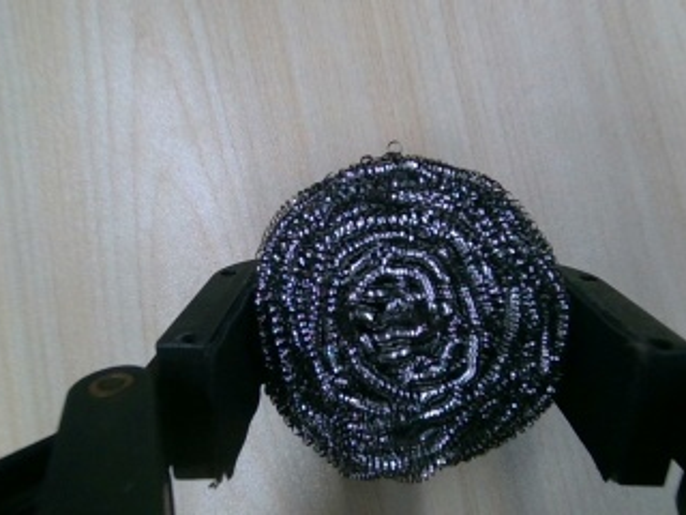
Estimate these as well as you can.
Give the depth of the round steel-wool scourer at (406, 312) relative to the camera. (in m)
0.064 m

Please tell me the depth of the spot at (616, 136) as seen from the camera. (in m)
0.117 m

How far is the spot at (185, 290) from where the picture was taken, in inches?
4.7 in

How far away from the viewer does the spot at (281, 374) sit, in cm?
7.0 cm

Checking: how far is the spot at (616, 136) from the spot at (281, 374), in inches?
4.1 in

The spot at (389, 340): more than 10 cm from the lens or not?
No

